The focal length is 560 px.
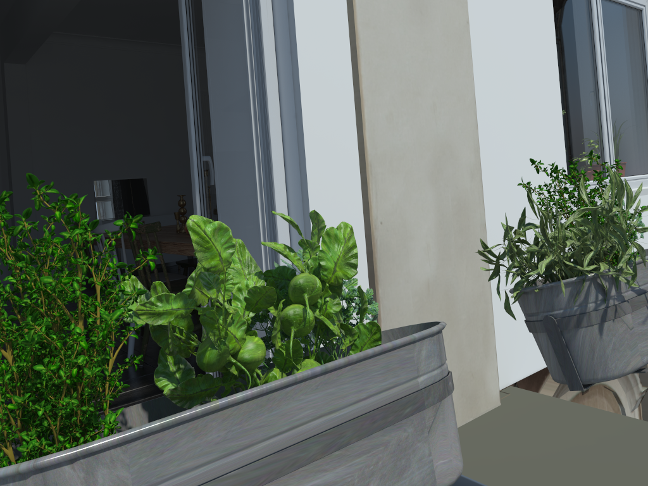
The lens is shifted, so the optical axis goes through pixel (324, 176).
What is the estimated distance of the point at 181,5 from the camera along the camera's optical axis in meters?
2.35

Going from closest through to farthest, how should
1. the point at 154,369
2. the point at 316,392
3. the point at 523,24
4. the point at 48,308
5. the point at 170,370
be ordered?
1. the point at 48,308
2. the point at 316,392
3. the point at 170,370
4. the point at 523,24
5. the point at 154,369

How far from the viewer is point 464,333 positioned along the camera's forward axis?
7.04ft

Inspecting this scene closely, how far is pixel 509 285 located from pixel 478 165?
62cm

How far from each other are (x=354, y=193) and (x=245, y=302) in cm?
144

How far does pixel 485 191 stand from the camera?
244 centimetres

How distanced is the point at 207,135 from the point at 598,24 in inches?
467

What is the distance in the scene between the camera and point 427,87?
82.7 inches

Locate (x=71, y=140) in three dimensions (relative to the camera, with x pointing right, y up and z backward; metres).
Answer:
(-3.19, 0.45, -7.05)

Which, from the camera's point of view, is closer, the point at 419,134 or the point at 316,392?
the point at 316,392

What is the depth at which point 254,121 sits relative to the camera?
1958mm

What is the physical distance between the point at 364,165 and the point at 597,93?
7.39 feet

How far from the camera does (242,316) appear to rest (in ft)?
1.66

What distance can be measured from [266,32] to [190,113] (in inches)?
23.9

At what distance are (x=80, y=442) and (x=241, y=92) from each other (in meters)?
15.5

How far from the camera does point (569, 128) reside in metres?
3.20

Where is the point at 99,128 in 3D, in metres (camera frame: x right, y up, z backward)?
(-2.93, 0.63, -7.27)

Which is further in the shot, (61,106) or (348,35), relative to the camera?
(61,106)

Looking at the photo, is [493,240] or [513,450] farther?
[493,240]

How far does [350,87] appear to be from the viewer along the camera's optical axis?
198 cm

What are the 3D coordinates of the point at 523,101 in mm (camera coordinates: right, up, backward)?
(953, 359, -2669)

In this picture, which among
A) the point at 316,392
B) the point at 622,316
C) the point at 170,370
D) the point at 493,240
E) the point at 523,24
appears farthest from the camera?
the point at 523,24

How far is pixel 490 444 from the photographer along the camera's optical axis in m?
1.94
